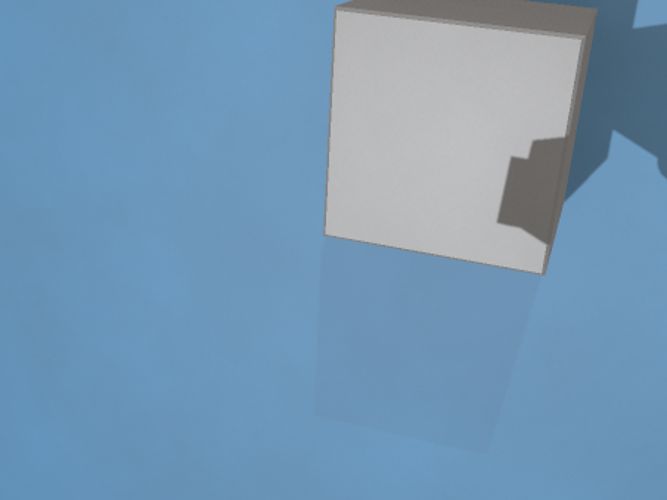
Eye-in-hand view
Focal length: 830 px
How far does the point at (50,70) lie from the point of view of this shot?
I'd say 28.8 cm.
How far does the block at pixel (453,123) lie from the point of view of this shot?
I'd say 19.0 cm.
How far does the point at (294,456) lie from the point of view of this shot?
I'd say 31.6 cm.
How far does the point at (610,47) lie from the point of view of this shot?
I'd say 22.6 cm.
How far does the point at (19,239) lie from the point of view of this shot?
I'd say 32.0 cm.
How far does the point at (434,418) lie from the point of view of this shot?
I'd say 28.9 cm.
